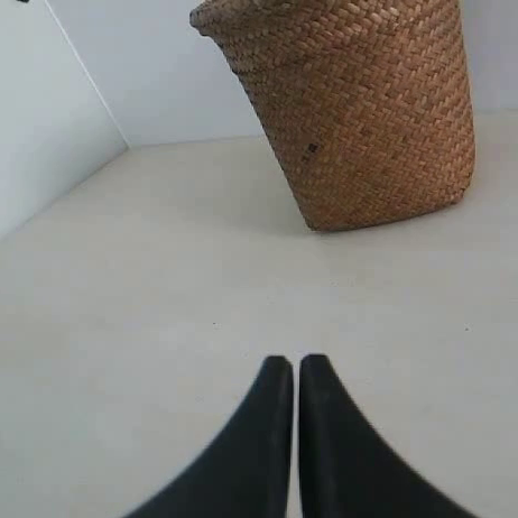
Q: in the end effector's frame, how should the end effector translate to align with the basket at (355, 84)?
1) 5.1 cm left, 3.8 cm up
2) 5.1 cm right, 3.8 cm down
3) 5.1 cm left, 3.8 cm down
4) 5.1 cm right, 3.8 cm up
4
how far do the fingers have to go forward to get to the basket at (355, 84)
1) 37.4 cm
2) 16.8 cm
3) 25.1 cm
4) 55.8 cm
1
